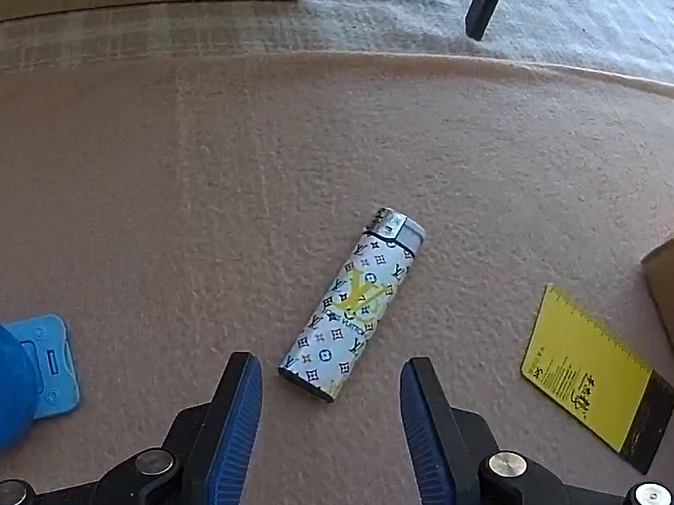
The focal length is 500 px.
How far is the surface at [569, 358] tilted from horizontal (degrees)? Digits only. 1
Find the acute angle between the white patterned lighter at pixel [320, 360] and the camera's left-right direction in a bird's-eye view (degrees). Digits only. 60
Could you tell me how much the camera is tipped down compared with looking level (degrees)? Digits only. 62
